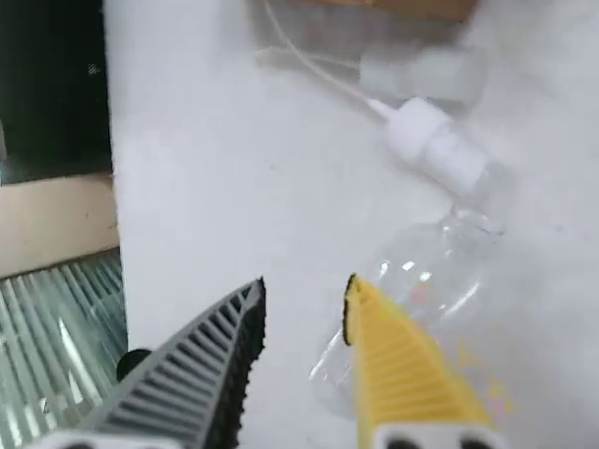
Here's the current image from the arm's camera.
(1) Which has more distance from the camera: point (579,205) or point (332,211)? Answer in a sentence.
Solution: The farther one is point (332,211).
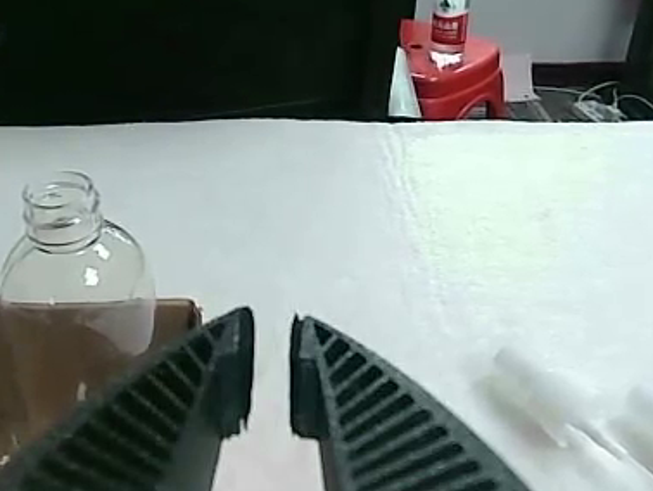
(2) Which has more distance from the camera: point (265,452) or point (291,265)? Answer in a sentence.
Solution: The farther one is point (291,265).
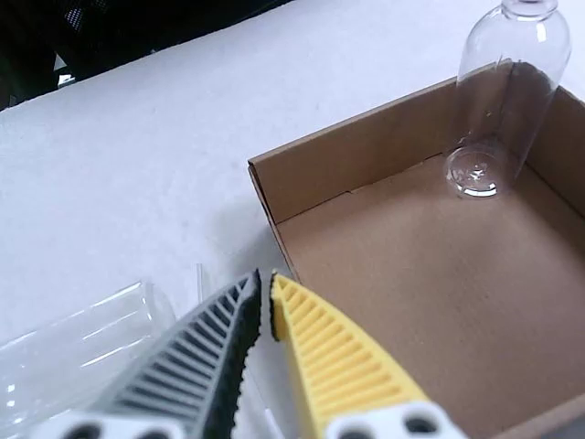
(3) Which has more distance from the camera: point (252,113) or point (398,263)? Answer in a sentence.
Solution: The farther one is point (252,113).
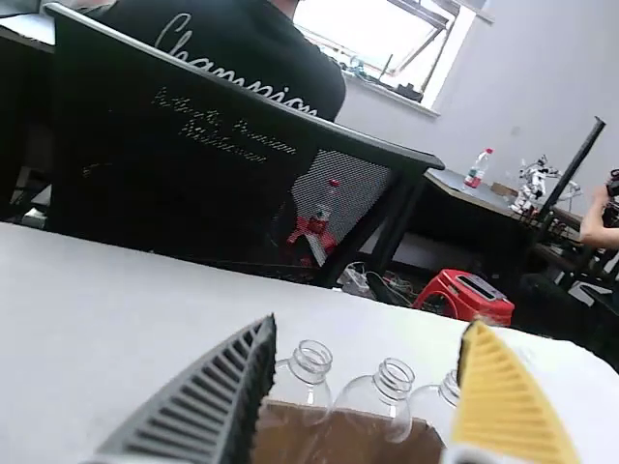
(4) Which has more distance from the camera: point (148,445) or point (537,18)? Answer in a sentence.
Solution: The farther one is point (537,18).
